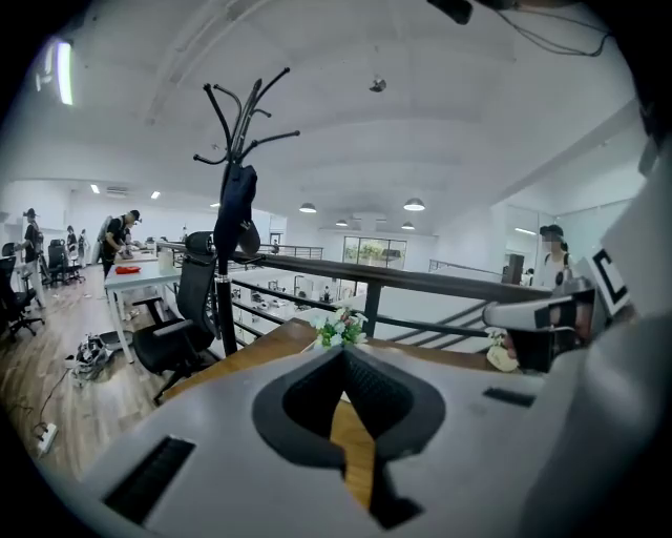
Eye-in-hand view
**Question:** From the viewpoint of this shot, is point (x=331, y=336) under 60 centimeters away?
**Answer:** Yes.

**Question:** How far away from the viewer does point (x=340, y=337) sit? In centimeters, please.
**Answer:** Estimated at 38.5 centimeters.

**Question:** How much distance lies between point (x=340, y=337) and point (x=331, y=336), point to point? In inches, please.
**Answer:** Roughly 1.0 inches.

